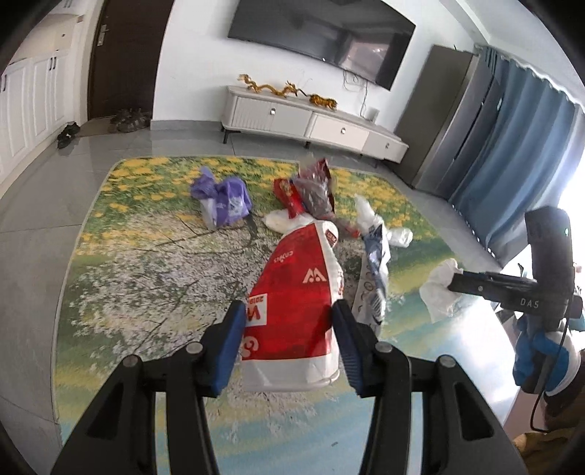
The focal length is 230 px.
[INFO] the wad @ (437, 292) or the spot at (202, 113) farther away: the spot at (202, 113)
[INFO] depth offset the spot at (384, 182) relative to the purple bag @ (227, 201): 28.2 centimeters
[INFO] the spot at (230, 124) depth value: 138.6 centimeters
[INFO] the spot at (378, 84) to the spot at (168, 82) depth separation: 43.1 centimeters
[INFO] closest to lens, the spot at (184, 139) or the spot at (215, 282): the spot at (215, 282)
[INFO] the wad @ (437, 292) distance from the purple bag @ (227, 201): 23.4 centimeters
